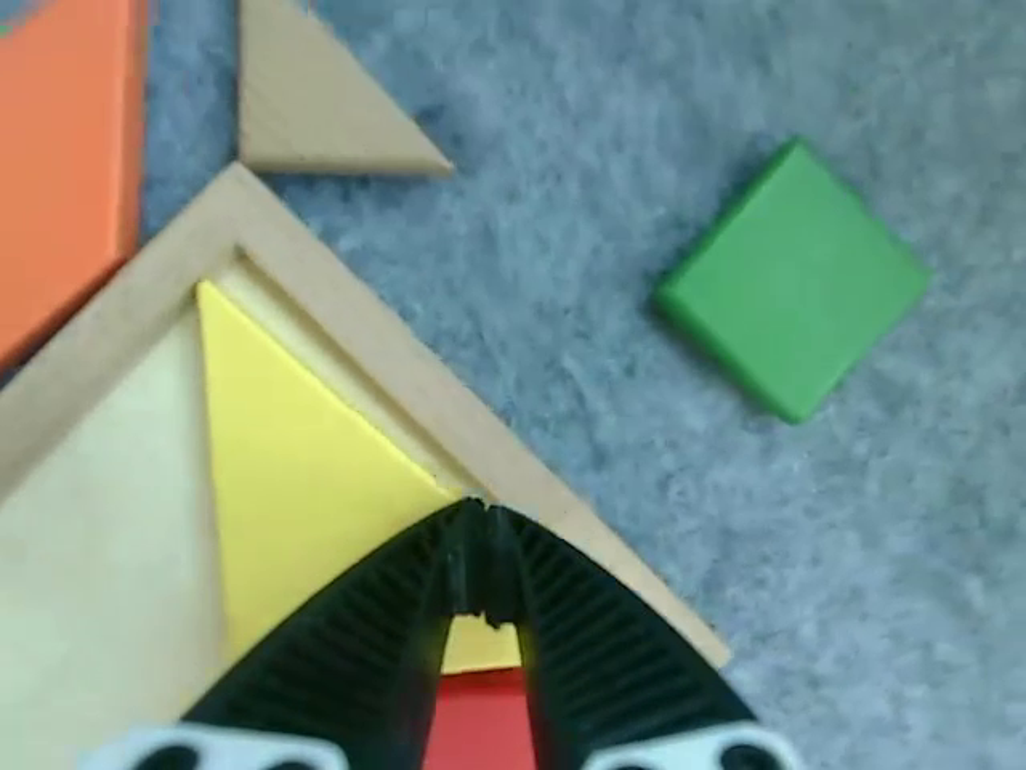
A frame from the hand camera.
Q: To push the yellow triangle closer to the green square, which way in the camera image should the gripper shove it, right or left?
A: Right.
Q: Suppose the picture is reflected across a vertical line. Would the green square then sit to the left or right of the yellow triangle?
A: Left.
